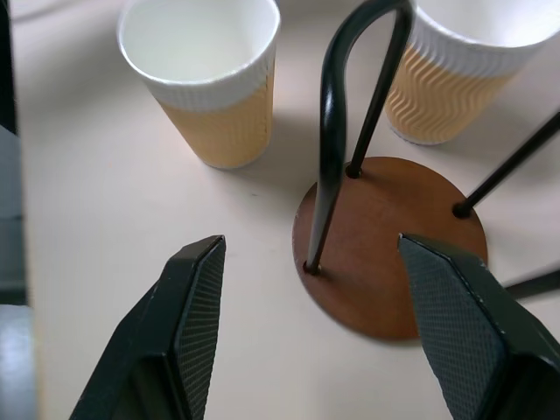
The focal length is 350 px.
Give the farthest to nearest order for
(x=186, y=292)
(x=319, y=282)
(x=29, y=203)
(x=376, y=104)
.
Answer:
(x=29, y=203) > (x=319, y=282) > (x=376, y=104) > (x=186, y=292)

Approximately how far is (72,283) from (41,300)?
1.9 centimetres

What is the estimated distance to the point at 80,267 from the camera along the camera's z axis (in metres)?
0.205

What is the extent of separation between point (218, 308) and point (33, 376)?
182 millimetres

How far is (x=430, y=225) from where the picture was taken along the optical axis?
0.668 ft

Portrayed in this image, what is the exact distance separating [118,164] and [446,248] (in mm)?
213

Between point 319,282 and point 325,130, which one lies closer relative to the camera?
point 325,130

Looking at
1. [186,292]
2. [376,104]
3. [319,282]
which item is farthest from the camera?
[319,282]

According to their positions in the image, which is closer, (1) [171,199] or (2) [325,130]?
(2) [325,130]

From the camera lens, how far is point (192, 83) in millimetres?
148

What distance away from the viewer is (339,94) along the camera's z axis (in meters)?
0.084

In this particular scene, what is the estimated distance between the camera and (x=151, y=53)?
0.179 metres

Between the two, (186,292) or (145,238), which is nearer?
(186,292)

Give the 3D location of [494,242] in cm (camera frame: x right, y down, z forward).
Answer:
(13.0, 2.0, 20.4)

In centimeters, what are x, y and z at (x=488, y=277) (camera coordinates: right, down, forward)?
(4.4, 1.4, 7.1)

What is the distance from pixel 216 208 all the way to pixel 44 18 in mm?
235

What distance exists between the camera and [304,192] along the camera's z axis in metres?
0.221

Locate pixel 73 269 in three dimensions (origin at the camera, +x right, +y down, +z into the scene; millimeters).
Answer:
(-121, 36, 205)

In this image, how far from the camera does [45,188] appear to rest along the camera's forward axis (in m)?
0.226

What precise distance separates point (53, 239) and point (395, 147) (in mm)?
227

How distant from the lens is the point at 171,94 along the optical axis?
156 millimetres

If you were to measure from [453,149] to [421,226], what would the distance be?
0.211 feet

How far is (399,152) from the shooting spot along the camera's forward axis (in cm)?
22.9
